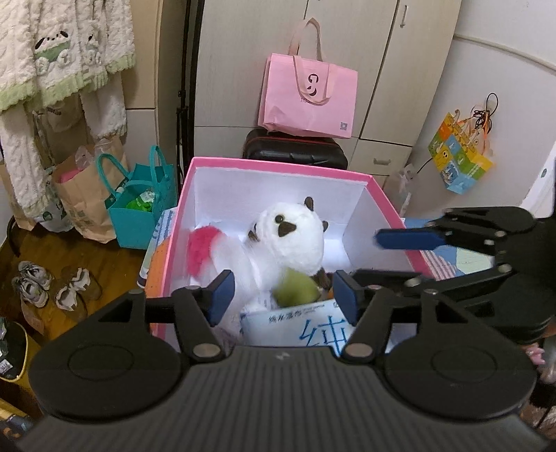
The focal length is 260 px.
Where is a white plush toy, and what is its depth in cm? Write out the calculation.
Position in the image: (290, 229)
Opposite edges: (268, 208), (323, 253)
Span in pixels = √((323 - 268)² + (253 - 208)²) = 71 px
Actual span ≈ 7.6 cm
Depth = focal length × actual span / span in pixels = 260 × 7.6 / 71 = 27.8 cm
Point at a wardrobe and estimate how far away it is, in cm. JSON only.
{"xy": [396, 43], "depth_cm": 78.4}
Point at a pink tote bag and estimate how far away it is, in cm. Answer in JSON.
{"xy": [308, 98], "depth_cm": 78.7}
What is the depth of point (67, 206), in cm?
69.4
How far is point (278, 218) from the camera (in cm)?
26.2
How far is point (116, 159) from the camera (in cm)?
81.8
